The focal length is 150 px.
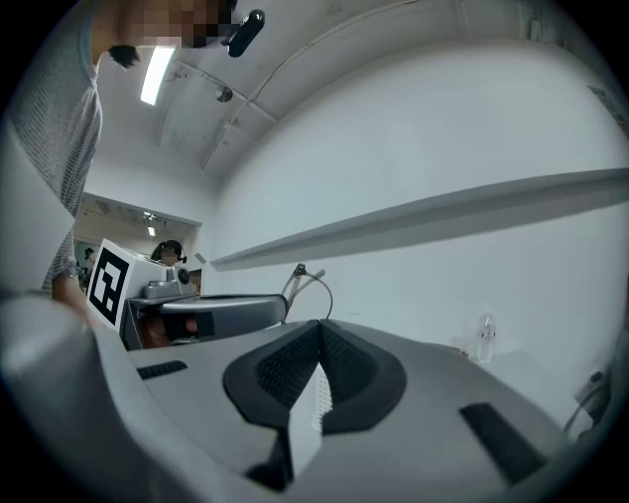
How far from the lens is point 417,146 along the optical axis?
0.537 m

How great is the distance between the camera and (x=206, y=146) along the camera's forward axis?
5.800 feet

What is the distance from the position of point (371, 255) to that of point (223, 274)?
5.968ft

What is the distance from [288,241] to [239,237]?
64.2 cm

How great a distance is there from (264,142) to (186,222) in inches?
66.70

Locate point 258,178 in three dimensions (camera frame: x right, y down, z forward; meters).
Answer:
(-0.558, -0.726, 1.347)

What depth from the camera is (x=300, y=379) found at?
85mm

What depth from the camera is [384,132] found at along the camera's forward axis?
645 mm

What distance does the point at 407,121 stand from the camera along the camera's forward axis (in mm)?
569

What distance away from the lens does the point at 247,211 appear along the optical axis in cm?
135.2

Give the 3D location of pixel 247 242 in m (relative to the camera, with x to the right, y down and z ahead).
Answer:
(-0.587, -0.077, 1.251)

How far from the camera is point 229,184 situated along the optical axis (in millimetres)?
1889

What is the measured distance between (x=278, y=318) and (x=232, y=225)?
1.679 meters

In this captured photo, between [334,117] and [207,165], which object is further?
[207,165]

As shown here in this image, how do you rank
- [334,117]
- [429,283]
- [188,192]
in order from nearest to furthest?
[429,283]
[334,117]
[188,192]

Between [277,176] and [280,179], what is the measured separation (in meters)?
0.072

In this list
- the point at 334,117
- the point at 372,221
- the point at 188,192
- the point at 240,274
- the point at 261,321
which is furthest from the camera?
the point at 188,192

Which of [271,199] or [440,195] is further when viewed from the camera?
[271,199]

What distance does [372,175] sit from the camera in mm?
657

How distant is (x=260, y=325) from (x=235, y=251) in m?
1.462

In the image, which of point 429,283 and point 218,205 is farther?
point 218,205

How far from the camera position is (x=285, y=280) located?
1074 millimetres

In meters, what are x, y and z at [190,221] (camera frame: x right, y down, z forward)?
(-1.882, -0.443, 1.888)
